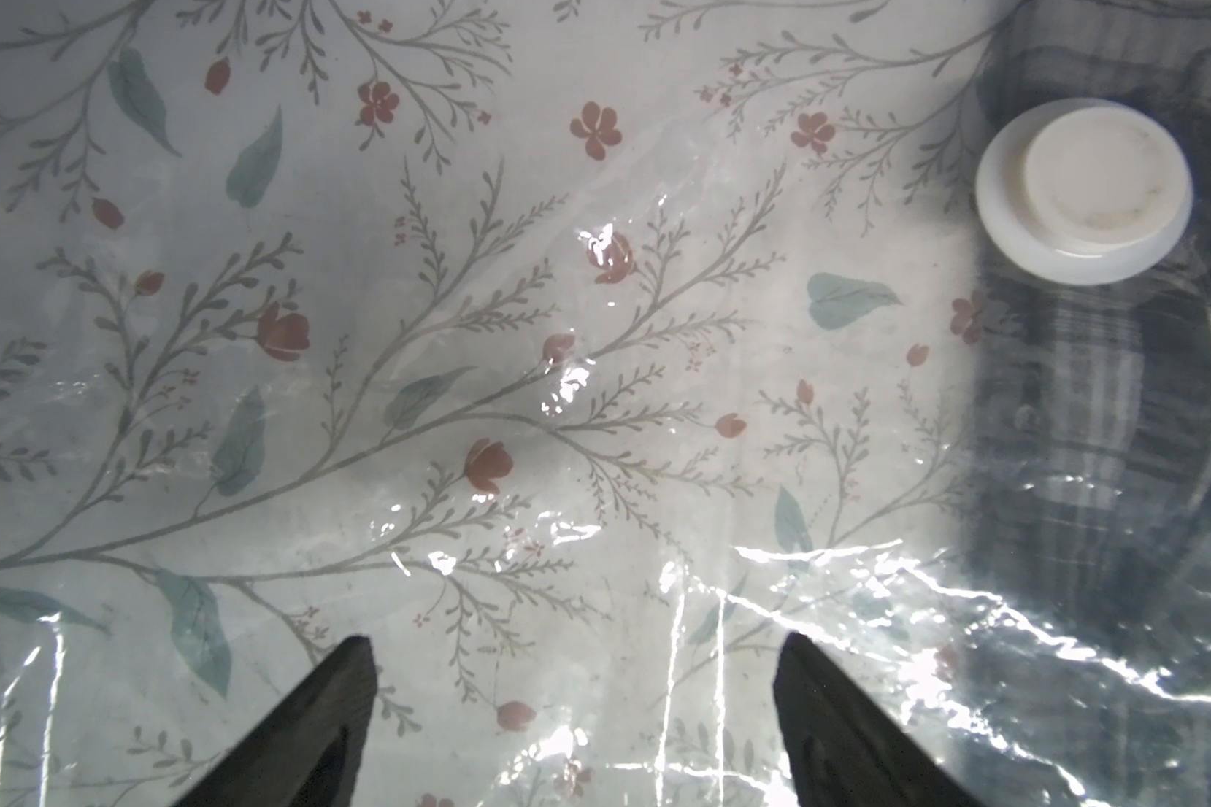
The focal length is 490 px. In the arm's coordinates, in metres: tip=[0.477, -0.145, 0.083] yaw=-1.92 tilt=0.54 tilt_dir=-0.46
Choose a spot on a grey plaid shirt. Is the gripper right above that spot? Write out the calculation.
Grey plaid shirt: at (1117, 414)
Spot straight below the gripper: (559, 563)
Offset right in the picture ≈ 0.174 m
Offset up in the picture ≈ 0.044 m
Picture right, in the arm's axes = (cos(yaw), sin(yaw)) = (cos(-1.92), sin(-1.92)) = (-0.342, -0.940)
Picture up, in the arm's axes = (-sin(yaw), cos(yaw)) = (0.940, -0.342)
Move = offset right * picture right + offset up * picture up = 0.174 * (-0.342, -0.940) + 0.044 * (0.940, -0.342) = (-0.018, -0.179) m
Target = tip + move = (0.477, -0.145) + (-0.018, -0.179) = (0.459, -0.324) m
Length of the move = sqrt((-0.018)^2 + (-0.179)^2) = 0.180 m
Lined up (within 0.02 m)? 0.180 >= 0.02, so no
